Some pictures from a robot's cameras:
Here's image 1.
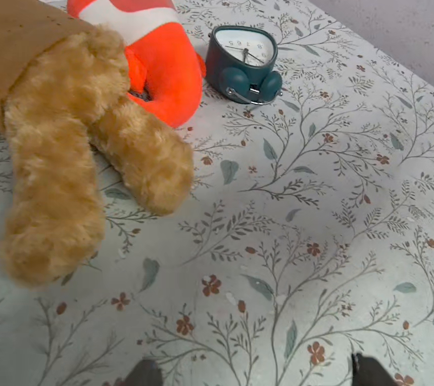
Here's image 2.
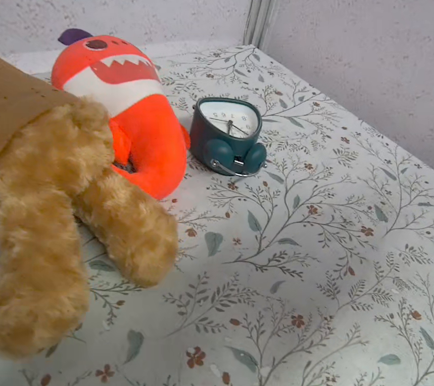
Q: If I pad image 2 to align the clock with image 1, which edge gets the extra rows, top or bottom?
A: bottom
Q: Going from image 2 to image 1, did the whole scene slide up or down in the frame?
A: up
